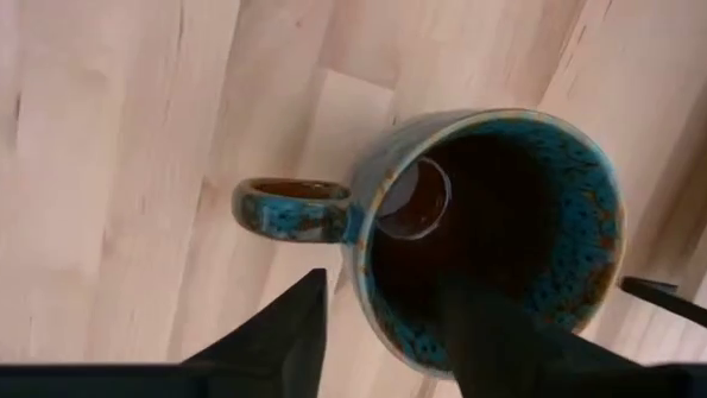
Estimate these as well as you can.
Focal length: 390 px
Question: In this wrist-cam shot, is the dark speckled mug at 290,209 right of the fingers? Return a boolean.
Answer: False

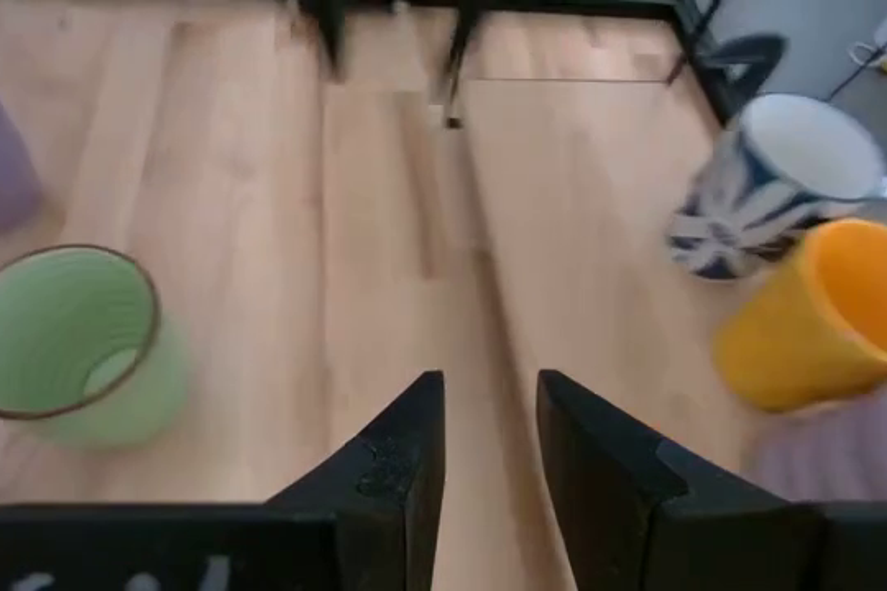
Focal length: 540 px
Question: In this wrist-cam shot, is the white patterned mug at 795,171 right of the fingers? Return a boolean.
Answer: True

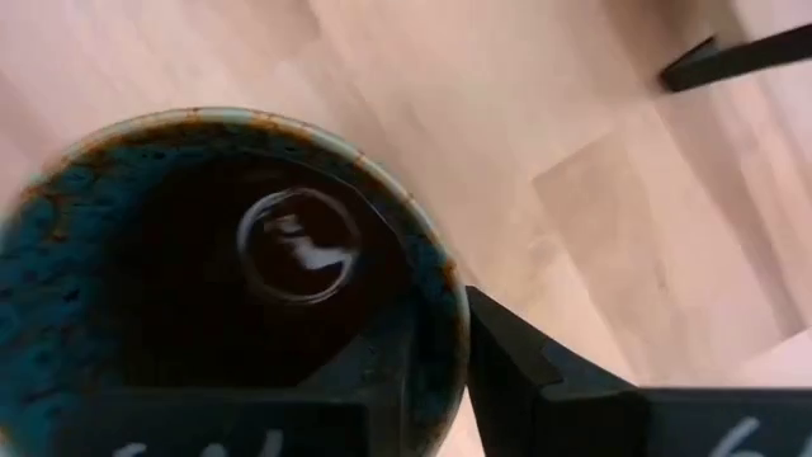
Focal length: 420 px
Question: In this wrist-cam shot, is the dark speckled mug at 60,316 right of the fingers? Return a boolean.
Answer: False

